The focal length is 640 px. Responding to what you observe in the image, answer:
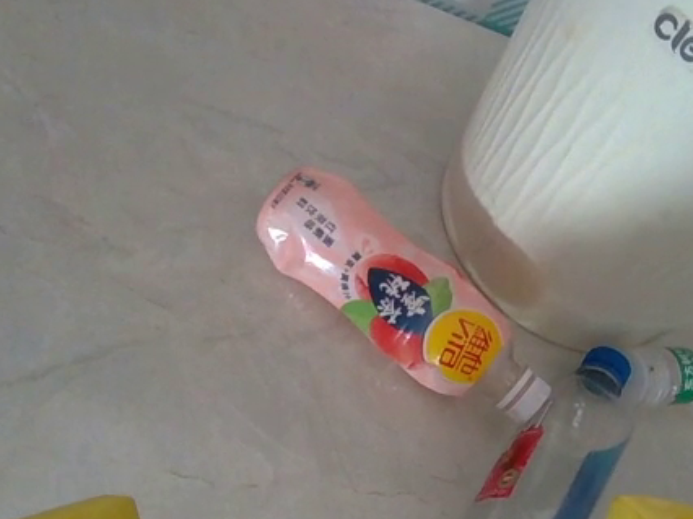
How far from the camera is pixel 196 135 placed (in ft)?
1.527

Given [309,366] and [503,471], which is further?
[309,366]

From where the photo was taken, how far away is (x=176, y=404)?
1.179 feet

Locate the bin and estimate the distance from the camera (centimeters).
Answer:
[671, 140], 29.1 centimeters

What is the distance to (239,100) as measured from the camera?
0.495 meters

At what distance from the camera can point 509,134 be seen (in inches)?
14.93

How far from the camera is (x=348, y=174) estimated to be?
48.5 centimetres

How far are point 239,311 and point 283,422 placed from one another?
0.075m

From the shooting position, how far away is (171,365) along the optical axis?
37.1cm

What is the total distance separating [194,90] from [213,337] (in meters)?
0.204

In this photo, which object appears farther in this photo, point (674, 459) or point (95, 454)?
point (674, 459)

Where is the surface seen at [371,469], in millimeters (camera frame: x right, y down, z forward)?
(15, 123, 368)

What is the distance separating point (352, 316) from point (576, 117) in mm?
171

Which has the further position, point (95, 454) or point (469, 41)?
point (469, 41)

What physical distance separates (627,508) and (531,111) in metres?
0.305

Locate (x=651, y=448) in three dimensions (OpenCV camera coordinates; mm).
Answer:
(211, 131, 427)

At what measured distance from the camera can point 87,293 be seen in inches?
14.98

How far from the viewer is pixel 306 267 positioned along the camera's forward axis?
0.395 m
